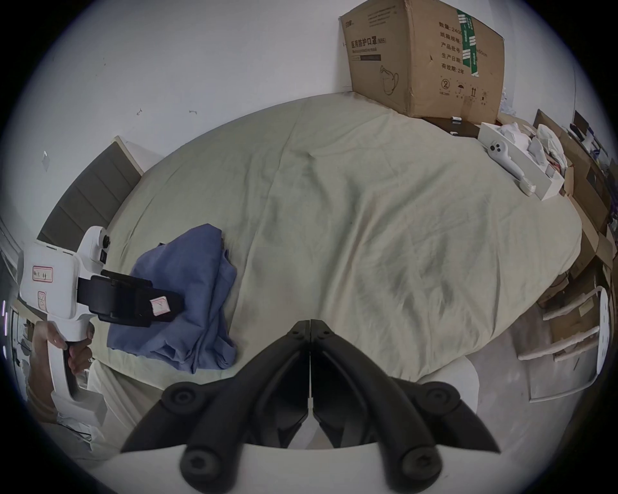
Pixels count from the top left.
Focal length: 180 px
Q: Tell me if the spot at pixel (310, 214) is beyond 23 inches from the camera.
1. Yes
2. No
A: 2. No
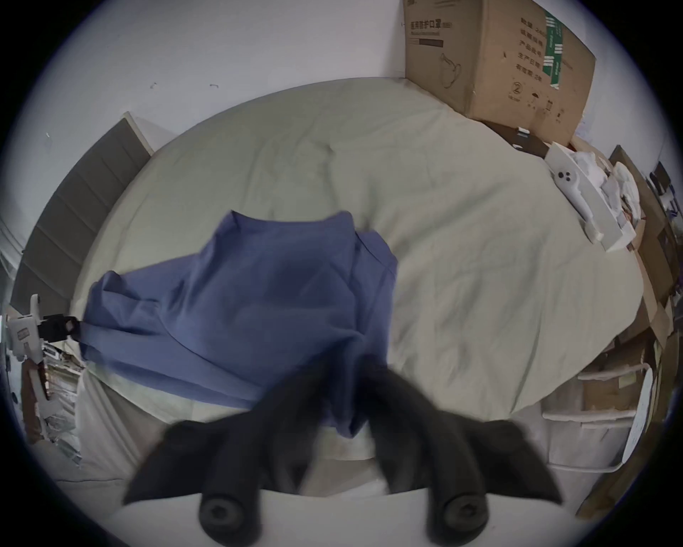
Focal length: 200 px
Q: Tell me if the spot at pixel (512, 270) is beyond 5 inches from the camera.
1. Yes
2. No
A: 1. Yes
